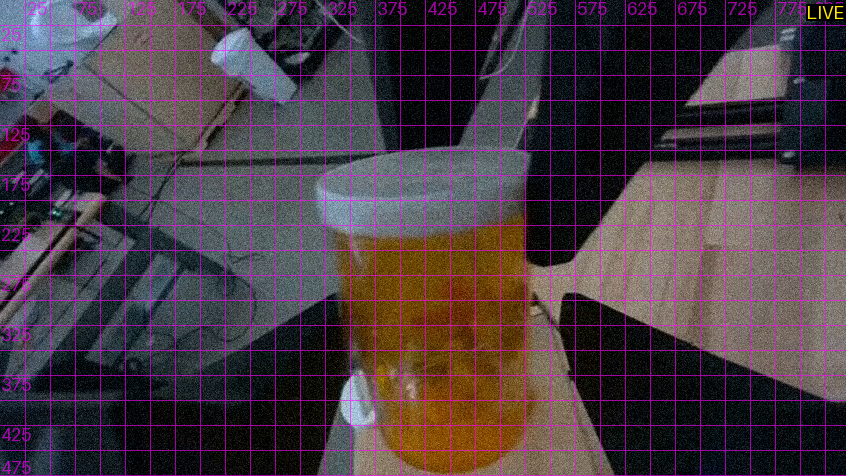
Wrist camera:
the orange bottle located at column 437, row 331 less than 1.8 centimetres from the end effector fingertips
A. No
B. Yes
A.
